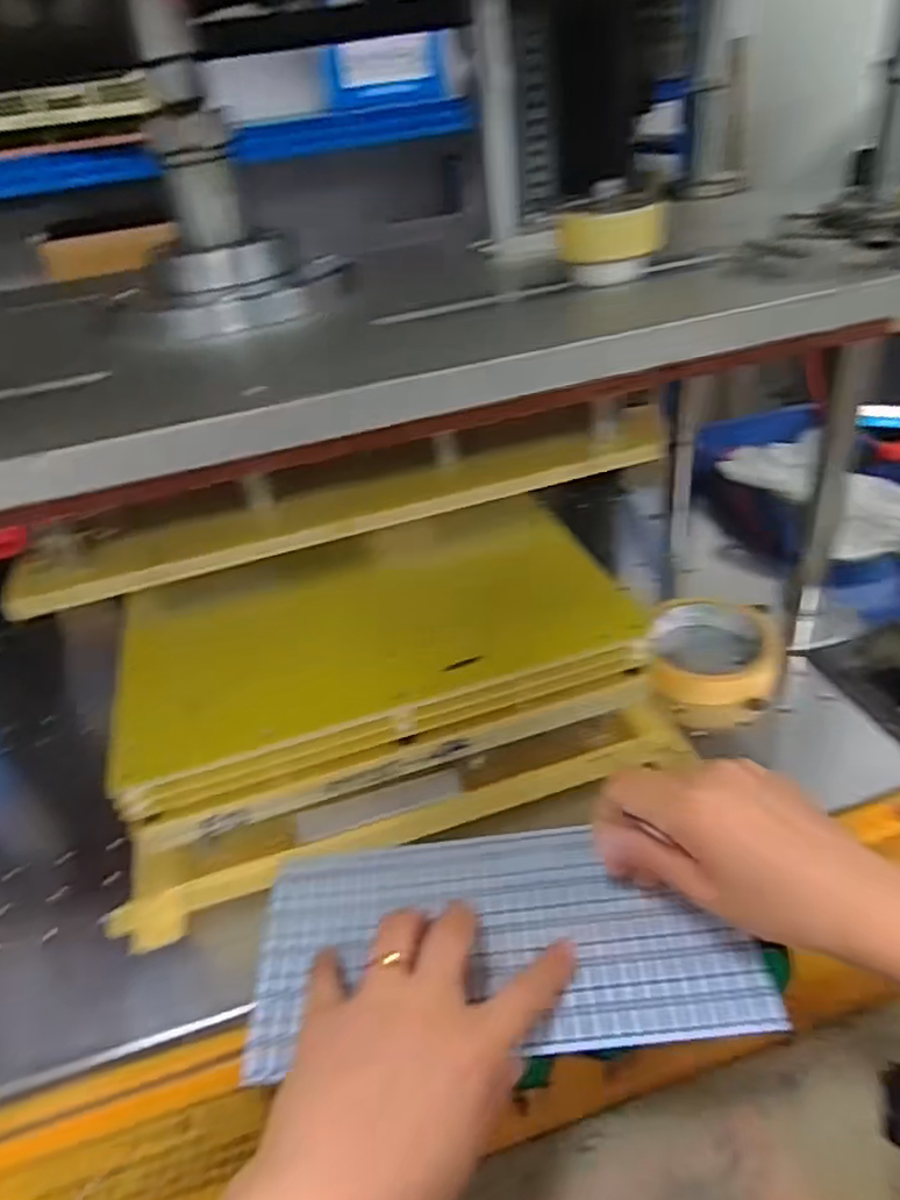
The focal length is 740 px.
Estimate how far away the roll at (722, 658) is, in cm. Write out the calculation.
Endpoints: (646, 664), (783, 664)
Physical size: about 9.5 cm
Apparent size = 783 - 646 = 137 px
Depth = focal length * physical size / apparent size = 740 * 9.5 / 137 = 51.3 cm
